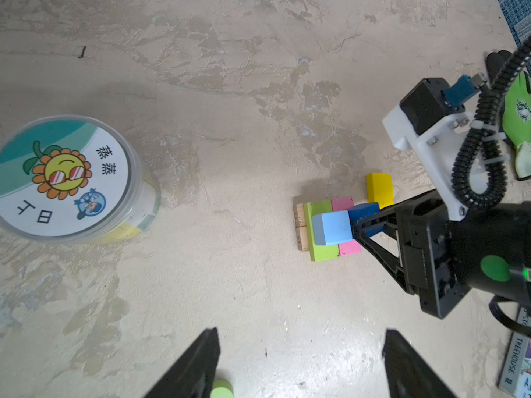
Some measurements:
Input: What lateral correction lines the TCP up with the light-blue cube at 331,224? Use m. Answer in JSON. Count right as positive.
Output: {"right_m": 0.032}
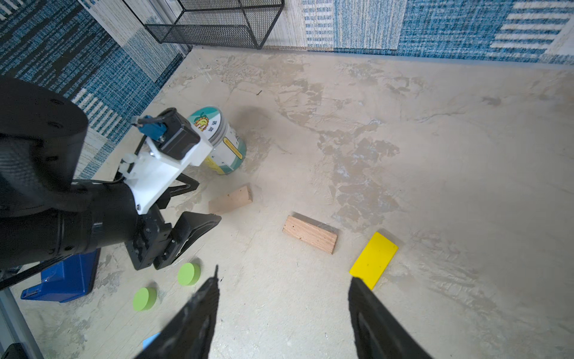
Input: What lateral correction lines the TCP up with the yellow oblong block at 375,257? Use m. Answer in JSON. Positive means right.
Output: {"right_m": 0.115}
